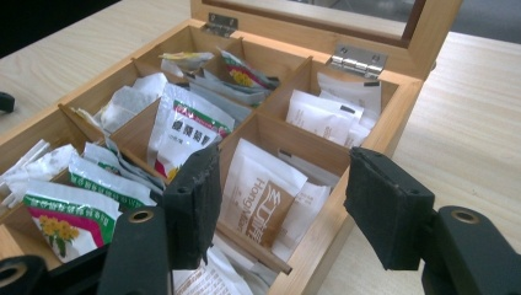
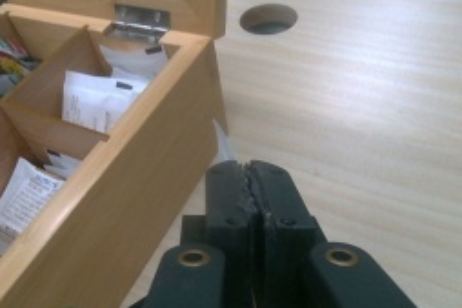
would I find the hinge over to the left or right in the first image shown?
Right
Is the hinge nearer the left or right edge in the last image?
Left
